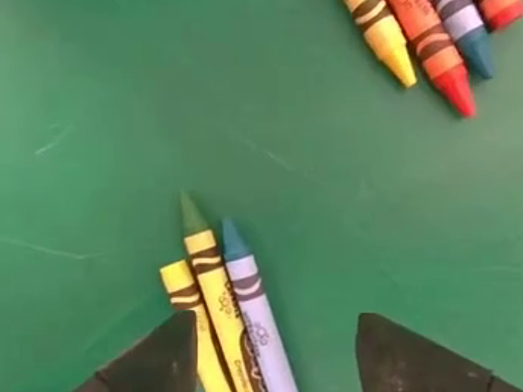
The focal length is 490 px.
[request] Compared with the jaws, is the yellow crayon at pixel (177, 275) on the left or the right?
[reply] Left.
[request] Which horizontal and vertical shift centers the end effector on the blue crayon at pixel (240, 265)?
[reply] Left 0.3 inches and up 0.1 inches.
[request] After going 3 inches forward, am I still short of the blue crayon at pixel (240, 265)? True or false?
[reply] False.
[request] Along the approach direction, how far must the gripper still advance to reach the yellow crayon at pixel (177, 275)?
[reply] Around 1.5 inches.
